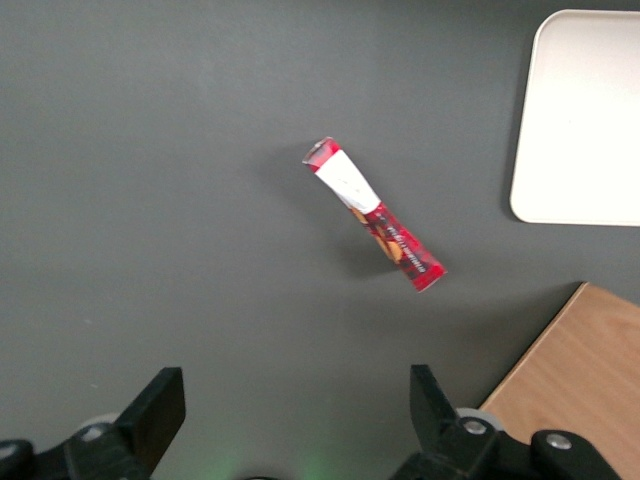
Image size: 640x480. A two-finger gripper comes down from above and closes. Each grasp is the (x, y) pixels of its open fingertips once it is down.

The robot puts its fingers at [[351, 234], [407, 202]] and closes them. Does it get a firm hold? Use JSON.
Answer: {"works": true}

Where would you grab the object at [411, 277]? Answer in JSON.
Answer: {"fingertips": [[358, 229], [391, 200]]}

